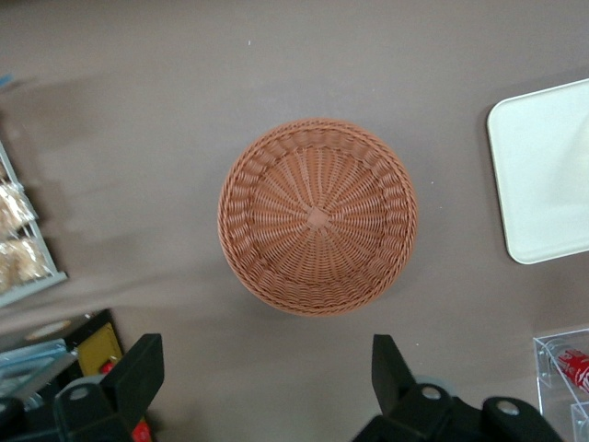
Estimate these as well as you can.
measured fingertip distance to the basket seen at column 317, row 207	41.4 cm
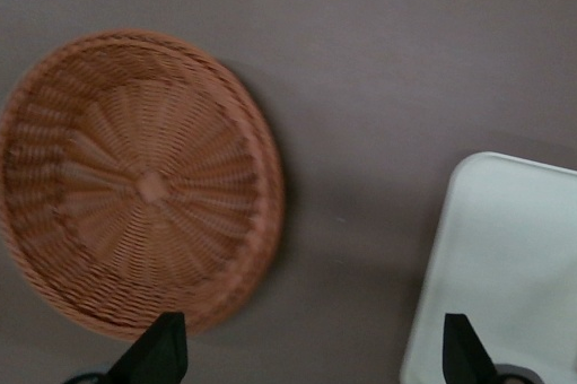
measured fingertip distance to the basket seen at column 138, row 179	35.9 cm
